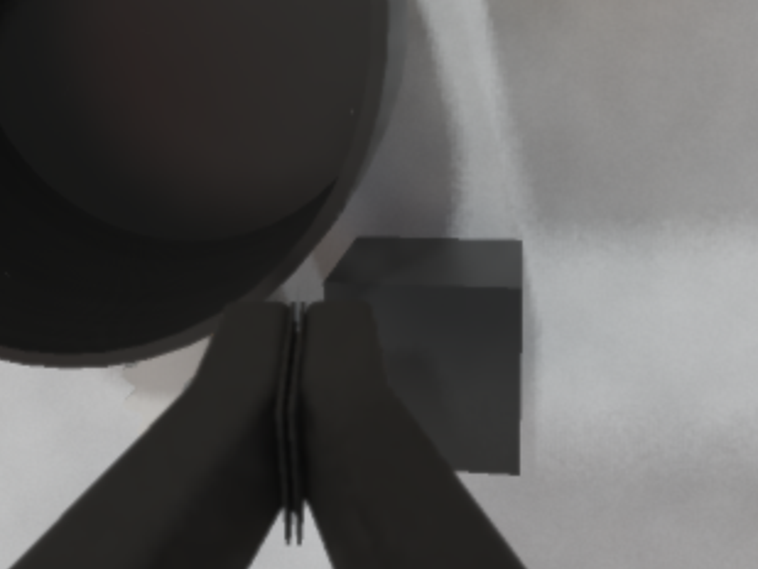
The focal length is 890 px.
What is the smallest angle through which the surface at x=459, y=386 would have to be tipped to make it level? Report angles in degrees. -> 0 deg.
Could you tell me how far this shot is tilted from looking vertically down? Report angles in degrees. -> 19 deg.
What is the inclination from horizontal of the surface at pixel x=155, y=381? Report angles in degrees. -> 0 deg.
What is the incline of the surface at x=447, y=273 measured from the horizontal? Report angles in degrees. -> 90 deg.
